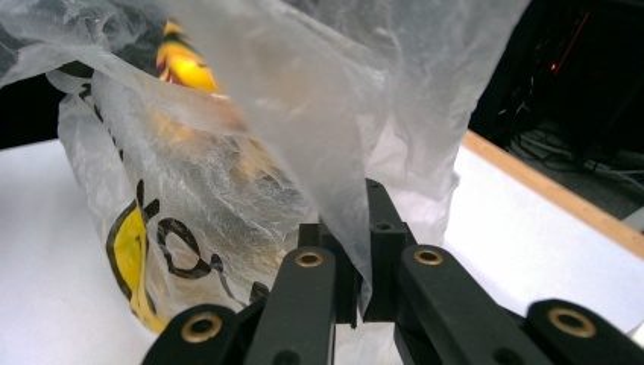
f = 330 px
From the viewpoint of this photo, the spot at pixel (298, 279) is 6.6 cm away.
From the viewpoint of this photo, the spot at pixel (611, 38) is 135.8 cm away.
From the viewpoint of this photo, the spot at pixel (374, 294) is 8.0 cm away.
From the viewpoint of this photo, the spot at pixel (99, 292) is 24.1 cm away.
From the viewpoint of this photo, the spot at pixel (59, 172) is 33.5 cm away.
From the viewpoint of this photo, the spot at pixel (78, 304) is 23.4 cm away.
The z-distance from the camera to the spot at pixel (46, 227) is 28.3 cm.
